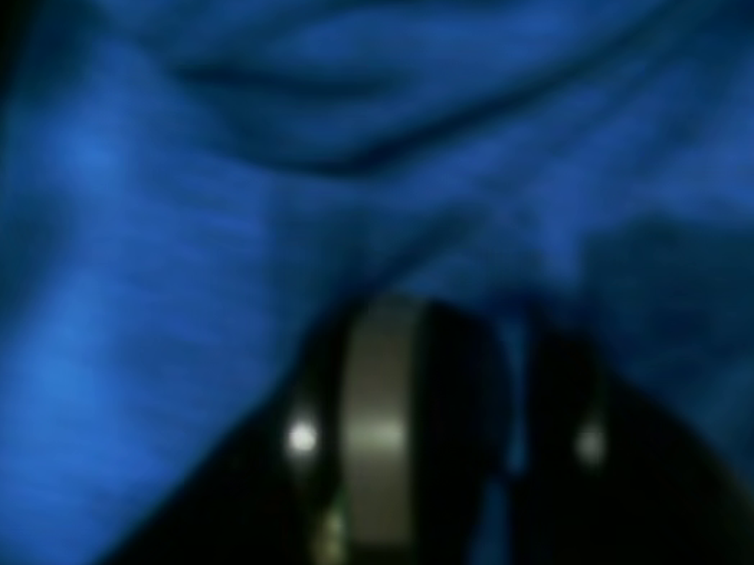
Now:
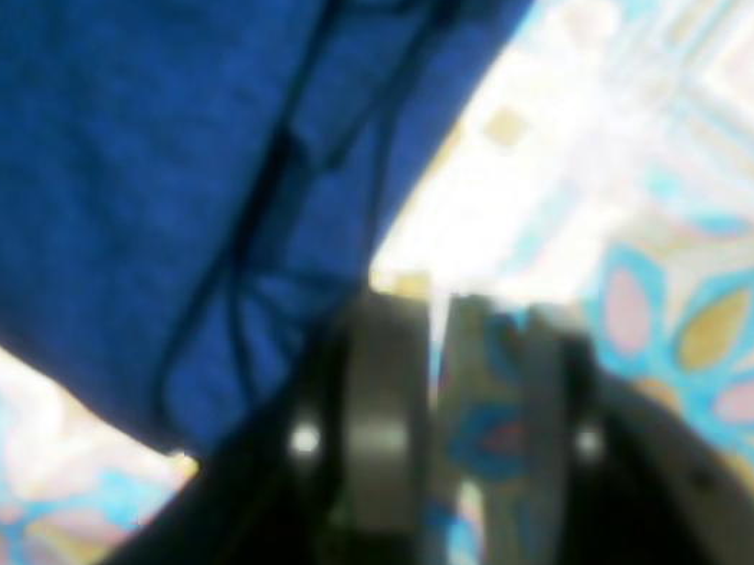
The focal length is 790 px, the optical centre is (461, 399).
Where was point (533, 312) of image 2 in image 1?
out of view
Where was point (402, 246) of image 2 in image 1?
out of view
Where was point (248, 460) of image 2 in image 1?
on the gripper
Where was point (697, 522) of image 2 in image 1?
on the gripper
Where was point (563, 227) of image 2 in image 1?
out of view
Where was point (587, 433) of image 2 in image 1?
on the gripper
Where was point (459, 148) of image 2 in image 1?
hidden
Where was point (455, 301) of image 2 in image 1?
out of view
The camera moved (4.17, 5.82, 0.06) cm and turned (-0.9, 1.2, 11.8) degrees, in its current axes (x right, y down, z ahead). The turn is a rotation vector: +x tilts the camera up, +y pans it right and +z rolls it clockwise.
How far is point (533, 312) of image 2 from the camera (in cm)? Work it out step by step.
Match in image 1: out of view, so can't triangulate
Depth: about 15.2 cm
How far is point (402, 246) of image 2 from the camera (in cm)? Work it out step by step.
Match in image 1: out of view, so can't triangulate
Depth: about 15.2 cm
